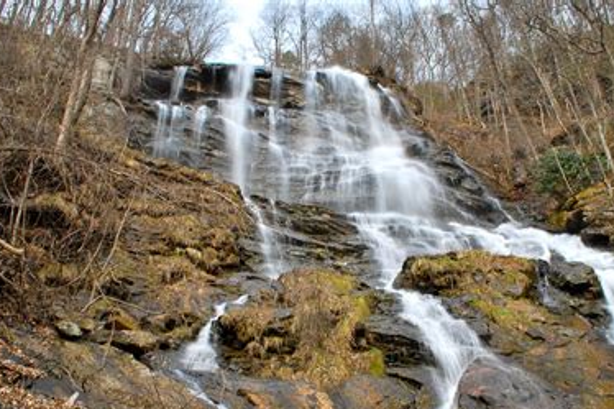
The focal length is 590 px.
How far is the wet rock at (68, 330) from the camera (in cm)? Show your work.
Edges: (53, 324), (84, 334)
Physical span ≈ 37.4 cm
Span in the image = sqrt((84 - 53)^2 + (334 - 324)^2) = 33 px
Distance = focal length * physical span / span in the image = 590 * 37.4 / 33 = 668.7 cm
